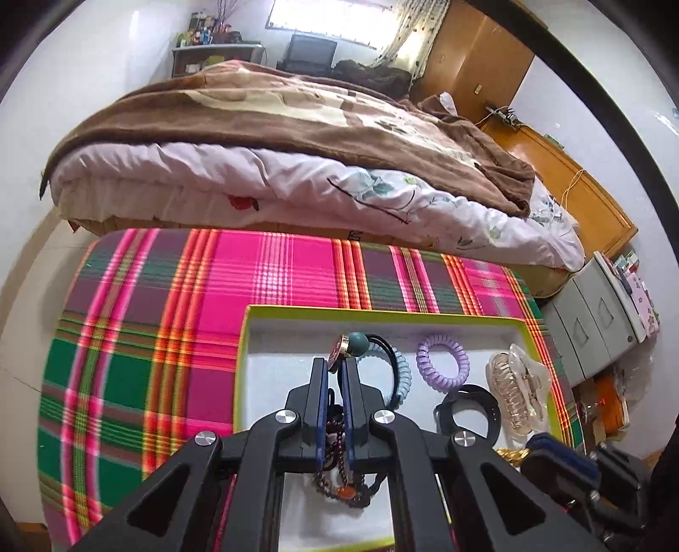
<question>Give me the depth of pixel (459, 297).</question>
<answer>27.3 cm or so.</answer>
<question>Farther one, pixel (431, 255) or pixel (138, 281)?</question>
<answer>It would be pixel (431, 255).</answer>
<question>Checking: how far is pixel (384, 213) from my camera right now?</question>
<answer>It's roughly 50.2 cm from the lens.</answer>
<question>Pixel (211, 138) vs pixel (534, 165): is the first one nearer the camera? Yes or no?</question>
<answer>yes</answer>
